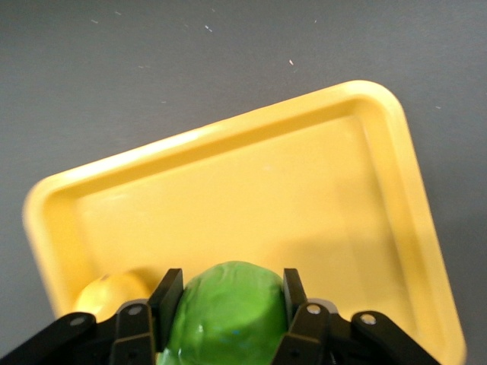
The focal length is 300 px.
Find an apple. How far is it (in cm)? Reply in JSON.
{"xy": [227, 316], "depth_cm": 12.1}
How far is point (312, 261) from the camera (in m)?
0.267
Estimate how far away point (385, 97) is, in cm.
22.9
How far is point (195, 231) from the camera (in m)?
0.272
